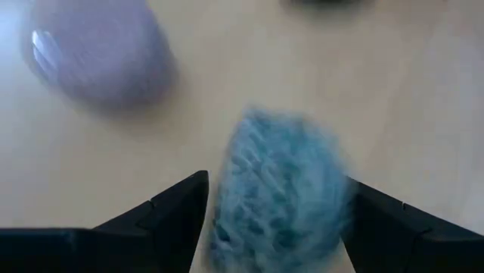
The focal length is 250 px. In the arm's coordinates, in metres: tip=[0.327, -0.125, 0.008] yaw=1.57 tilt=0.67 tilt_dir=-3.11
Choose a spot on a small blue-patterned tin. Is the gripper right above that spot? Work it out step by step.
Small blue-patterned tin: pixel (280, 186)
Where the gripper would land: (267, 181)
Gap right in the image ≈ 0.003 m
Gap up in the image ≈ -0.005 m
Image right, in the arm's axes = (cos(yaw), sin(yaw)) = (cos(1.57), sin(1.57)) = (0.001, 1.000)
Image up, in the arm's axes = (-sin(yaw), cos(yaw)) = (-1.000, 0.001)
Move = gap right × image right + gap up × image up = 0.003 × (0.001, 1.000) + (-0.005) × (-1.000, 0.001) = (0.005, 0.003) m
Goal = tip + move = (0.327, -0.125) + (0.005, 0.003) = (0.332, -0.122) m
Length of the move = √(0.005² + 0.003²) = 0.006 m
Lined up (within 0.02 m)? 0.006 < 0.02, so yes
